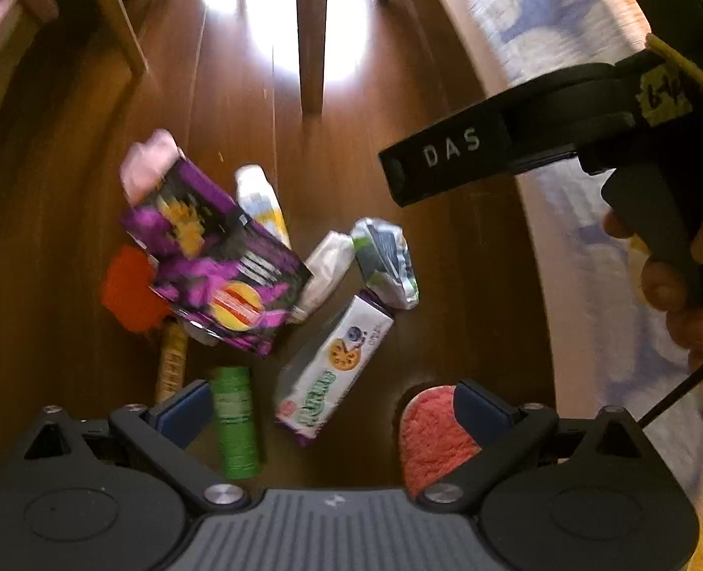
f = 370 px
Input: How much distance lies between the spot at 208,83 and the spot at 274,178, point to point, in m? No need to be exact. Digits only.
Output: 0.24
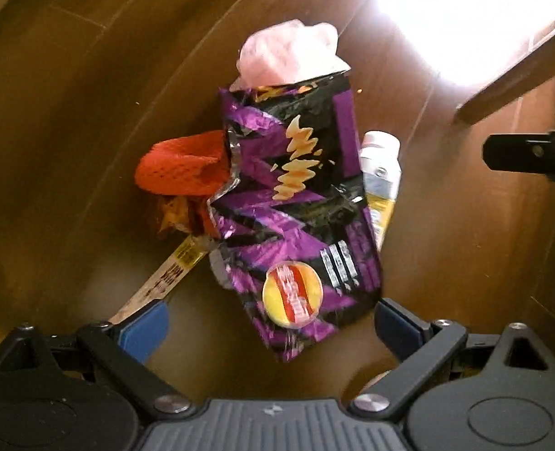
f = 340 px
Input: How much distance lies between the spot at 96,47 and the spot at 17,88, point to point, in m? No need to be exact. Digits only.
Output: 0.14
